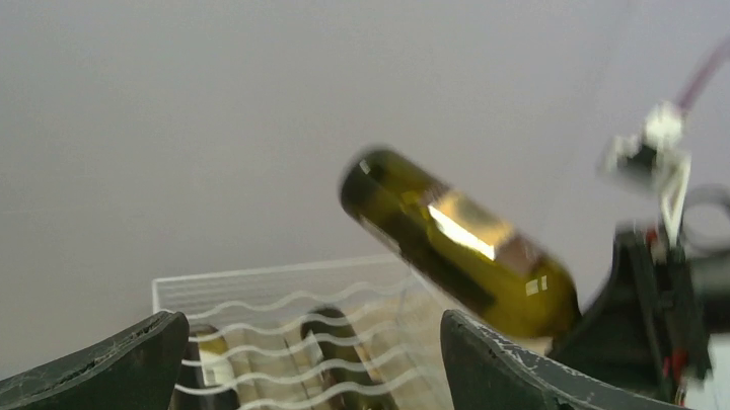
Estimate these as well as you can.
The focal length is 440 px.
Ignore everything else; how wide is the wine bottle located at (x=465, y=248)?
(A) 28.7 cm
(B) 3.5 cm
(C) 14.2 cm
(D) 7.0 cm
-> D
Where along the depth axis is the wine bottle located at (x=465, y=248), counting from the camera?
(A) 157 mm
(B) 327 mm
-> B
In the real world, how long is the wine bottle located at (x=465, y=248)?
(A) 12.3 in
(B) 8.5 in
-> B
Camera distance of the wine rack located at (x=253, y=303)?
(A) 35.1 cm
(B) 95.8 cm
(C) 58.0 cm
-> C
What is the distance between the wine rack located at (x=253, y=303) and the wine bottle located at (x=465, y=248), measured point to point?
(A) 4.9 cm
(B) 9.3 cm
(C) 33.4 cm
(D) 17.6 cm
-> C
